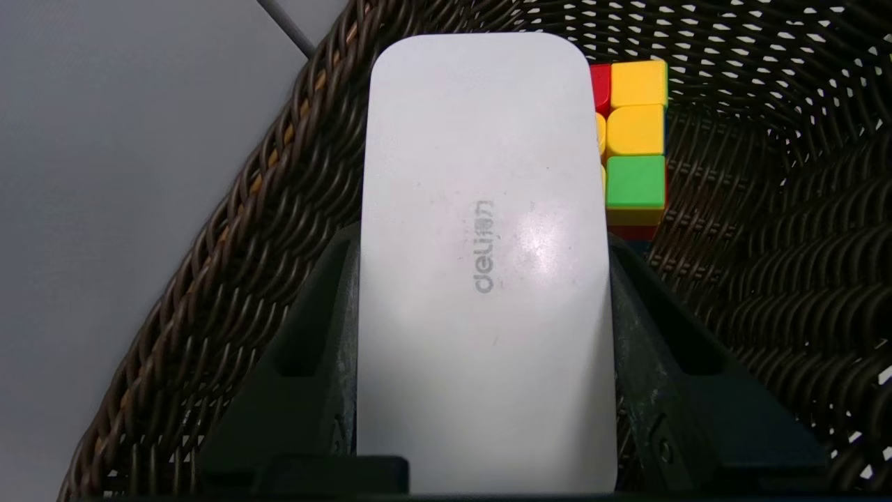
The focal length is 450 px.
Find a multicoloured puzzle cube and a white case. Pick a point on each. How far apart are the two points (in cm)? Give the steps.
Multicoloured puzzle cube: pixel (630, 84), depth: about 15.7 cm
White case: pixel (488, 403), depth: about 10.5 cm
Difference across the image: about 10.9 cm
Depth difference = 15.7 - 10.5 = 5.2 cm
Distance = sqrt(difference across the image^2 + depth difference^2) = sqrt(10.9^2 + 5.2^2) = 12.1 cm
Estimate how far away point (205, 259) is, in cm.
14.7
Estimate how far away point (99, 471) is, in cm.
13.6
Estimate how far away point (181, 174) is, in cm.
13.8
